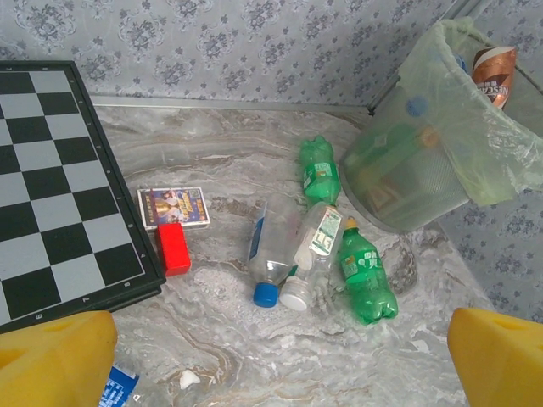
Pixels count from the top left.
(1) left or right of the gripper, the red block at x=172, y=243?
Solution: Compared with the jaws, the red block at x=172, y=243 is off to the left.
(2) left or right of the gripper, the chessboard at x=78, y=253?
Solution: Compared with the jaws, the chessboard at x=78, y=253 is off to the left.
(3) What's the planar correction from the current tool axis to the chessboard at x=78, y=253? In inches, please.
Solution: To center the chessboard at x=78, y=253 on the tool axis, the gripper moves 8.3 in left and 4.9 in down.
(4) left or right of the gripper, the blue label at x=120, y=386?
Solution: Compared with the jaws, the blue label at x=120, y=386 is off to the left.
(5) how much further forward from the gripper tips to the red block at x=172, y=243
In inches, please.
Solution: The red block at x=172, y=243 lies ahead of the gripper tips, along the gripper axis, by 10.9 in.
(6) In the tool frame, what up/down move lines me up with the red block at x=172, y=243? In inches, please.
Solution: The TCP, moving up or down in the gripper's own frame to center on the red block at x=172, y=243, needs to go 5.8 in down.
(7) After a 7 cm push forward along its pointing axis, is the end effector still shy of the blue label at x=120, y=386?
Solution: Yes
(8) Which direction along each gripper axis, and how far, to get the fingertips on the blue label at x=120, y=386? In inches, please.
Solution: Measured from the fingertips in the end effector's frame, the blue label at x=120, y=386 lies 5.5 in left, 7.8 in down and 4.8 in forward.
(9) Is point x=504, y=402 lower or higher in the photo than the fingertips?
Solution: Point x=504, y=402 is lower in the photo.
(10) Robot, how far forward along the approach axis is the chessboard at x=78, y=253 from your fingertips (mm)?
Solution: For the fingertips to be even with the chessboard at x=78, y=253, the arm must advance 219 mm.
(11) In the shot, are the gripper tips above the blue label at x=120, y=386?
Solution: Yes.
